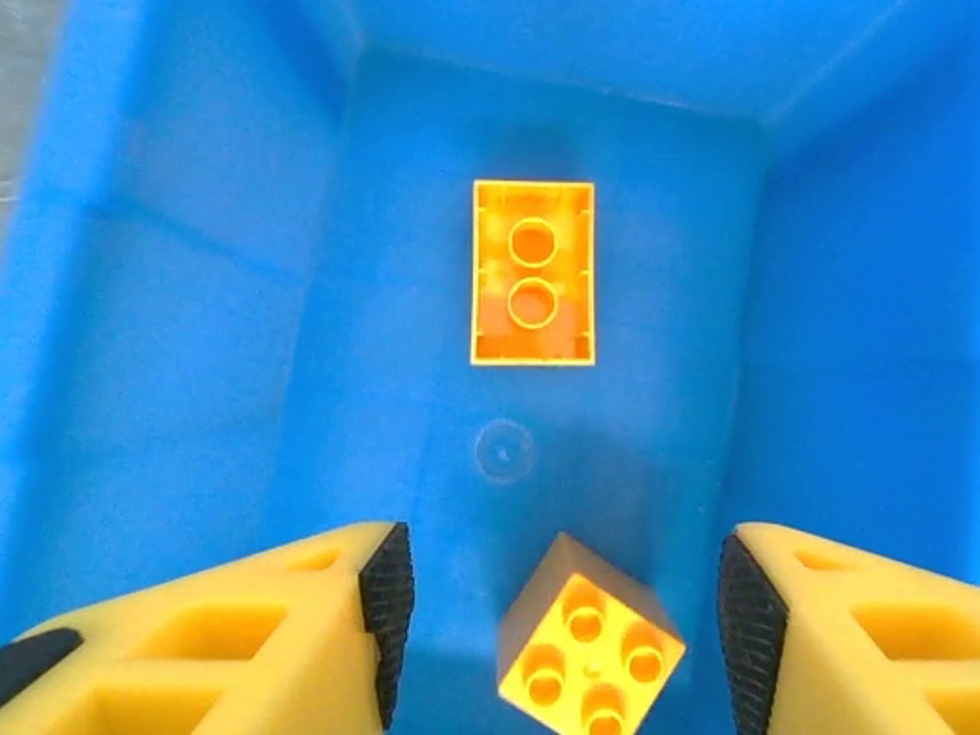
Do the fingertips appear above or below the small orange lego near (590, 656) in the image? above
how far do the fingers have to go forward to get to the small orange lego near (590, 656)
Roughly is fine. around 0.04 m
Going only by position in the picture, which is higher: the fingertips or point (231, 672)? the fingertips
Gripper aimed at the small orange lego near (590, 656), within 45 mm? no
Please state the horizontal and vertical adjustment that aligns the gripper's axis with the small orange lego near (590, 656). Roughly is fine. right 0.01 m / down 0.08 m
